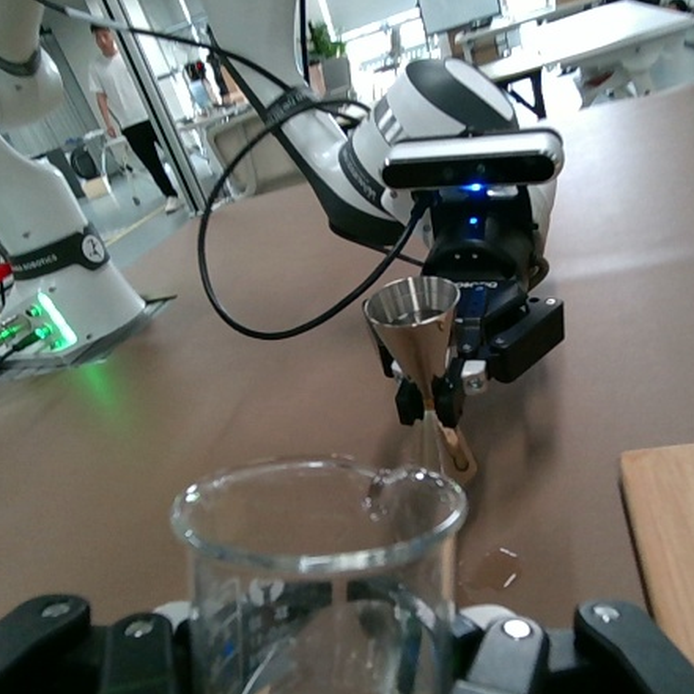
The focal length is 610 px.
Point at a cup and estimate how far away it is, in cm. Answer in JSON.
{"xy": [317, 579], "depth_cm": 9.9}
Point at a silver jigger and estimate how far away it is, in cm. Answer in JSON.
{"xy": [413, 324], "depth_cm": 32.3}
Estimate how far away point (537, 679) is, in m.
0.098
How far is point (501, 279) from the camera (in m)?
0.384
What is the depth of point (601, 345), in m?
0.494
